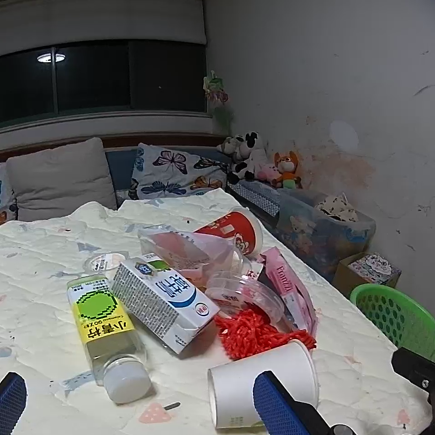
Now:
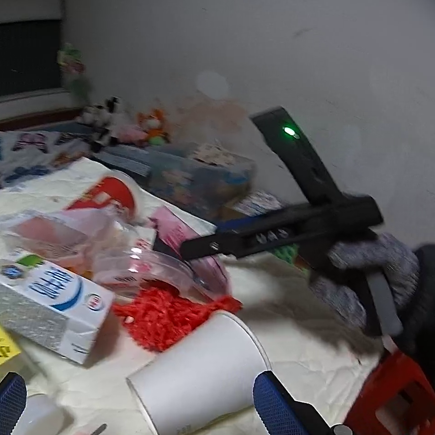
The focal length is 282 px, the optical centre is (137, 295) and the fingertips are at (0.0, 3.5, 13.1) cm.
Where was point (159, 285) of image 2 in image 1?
[255, 309]
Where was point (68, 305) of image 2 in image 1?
[181, 305]
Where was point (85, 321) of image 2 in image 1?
[191, 320]
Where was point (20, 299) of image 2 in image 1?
[146, 291]
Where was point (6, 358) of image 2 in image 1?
[122, 329]
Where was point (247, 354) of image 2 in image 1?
[303, 380]
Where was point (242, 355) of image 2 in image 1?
[300, 376]
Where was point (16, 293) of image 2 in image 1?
[144, 285]
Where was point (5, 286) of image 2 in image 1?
[137, 277]
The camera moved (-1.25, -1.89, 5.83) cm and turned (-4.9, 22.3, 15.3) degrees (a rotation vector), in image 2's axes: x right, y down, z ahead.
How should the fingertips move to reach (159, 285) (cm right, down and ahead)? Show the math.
In image 1: (255, 309)
Lens distortion: too large to triangulate
Depth: about 23.9 cm
Right of the camera = (x - centre x) * depth / focal length = (159 - 137) * 23.9 / 282 = 1.9 cm
Down from the camera = (y - centre y) * depth / focal length = (285 - 295) * 23.9 / 282 = -0.8 cm
From the fingertips = (right, down, depth) - fingertips = (1.9, -0.8, 23.9) - (0.0, 3.5, 13.1) = (1.9, -4.3, 10.8) cm
Between the fingers? no
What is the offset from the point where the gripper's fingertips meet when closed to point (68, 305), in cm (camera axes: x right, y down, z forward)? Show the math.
In image 1: (181, 305)
Lens distortion: small
With the camera's turn undone = (181, 305) rotated by (4.9, -22.3, -15.3) degrees = (69, 284)
Disparity in y = 284 - 305 = -21 px
Pixels from centre = 284 - 295 = -11 px
Depth = (focal length * move down - pixels from centre * move ahead) / disparity = (282 * (-1.89) - (-11) * 5.83) / (-21) = (-532.98 - (-64.13)) / (-21) = -468.85 / (-21) = 22.3 cm
Right of the camera = (x - centre x) * depth / focal length = (68 - 137) * 22.3 / 282 = -5.5 cm
Down from the camera = (y - centre y) * depth / focal length = (305 - 295) * 22.3 / 282 = 0.8 cm
From the fingertips = (right, down, depth) - fingertips = (-5.5, 0.8, 22.3) - (0.0, 3.5, 13.1) = (-5.5, -2.7, 9.2) cm
Between the fingers? no
